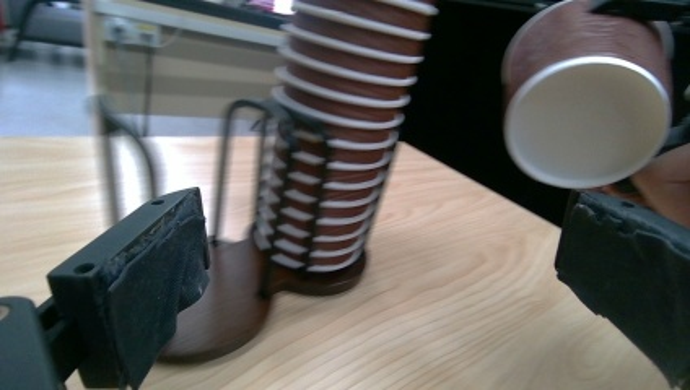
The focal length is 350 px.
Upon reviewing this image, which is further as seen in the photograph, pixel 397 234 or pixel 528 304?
pixel 397 234

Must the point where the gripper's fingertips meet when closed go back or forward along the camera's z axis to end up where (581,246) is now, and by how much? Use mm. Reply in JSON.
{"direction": "back", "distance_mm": 32}

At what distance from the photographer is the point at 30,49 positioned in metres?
2.970

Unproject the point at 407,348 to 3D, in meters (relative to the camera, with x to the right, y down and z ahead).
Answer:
(0.043, 0.105, 0.241)

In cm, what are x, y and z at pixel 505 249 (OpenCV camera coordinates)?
(18.6, 6.3, 40.9)

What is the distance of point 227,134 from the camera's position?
0.237 meters

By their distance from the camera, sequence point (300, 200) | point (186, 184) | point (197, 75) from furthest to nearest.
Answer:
point (197, 75), point (186, 184), point (300, 200)

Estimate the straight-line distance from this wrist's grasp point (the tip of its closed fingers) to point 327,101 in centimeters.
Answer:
11.5

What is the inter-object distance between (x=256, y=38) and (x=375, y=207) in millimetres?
1474

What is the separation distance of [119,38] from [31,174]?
1174 millimetres

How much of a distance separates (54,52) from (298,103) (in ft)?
13.095

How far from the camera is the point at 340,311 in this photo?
258 millimetres

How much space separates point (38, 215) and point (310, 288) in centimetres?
21.8

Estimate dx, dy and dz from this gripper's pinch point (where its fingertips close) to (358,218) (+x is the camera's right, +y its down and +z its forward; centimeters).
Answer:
(0.0, 0.9, 14.5)

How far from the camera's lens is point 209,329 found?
204mm

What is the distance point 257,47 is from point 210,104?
325 millimetres

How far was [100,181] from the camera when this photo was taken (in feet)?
1.092

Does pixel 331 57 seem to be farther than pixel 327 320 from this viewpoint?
No

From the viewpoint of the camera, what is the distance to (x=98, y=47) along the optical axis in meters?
1.215

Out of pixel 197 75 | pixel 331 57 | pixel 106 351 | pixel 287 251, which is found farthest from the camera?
pixel 197 75

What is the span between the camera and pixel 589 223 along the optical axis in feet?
0.260

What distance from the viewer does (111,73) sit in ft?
4.175

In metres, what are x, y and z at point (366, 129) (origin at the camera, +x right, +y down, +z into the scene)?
(0.013, -0.041, 0.216)

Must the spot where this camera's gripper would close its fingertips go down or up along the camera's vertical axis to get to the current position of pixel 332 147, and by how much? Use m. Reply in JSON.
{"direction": "up", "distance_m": 0.037}

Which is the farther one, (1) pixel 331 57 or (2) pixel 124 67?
(2) pixel 124 67

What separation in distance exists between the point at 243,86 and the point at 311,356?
1564 millimetres

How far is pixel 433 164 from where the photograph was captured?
63.3cm
